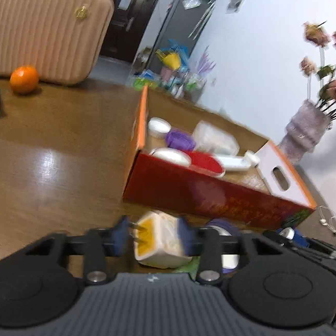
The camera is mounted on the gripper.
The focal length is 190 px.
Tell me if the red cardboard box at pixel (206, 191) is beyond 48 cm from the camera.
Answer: nope
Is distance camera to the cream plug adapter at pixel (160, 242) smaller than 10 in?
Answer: yep
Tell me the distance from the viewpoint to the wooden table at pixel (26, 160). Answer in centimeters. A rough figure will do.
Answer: 19 cm
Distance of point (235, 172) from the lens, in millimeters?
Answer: 366 mm
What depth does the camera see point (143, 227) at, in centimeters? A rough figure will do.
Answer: 15 cm
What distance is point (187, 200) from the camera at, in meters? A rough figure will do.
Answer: 0.21 m
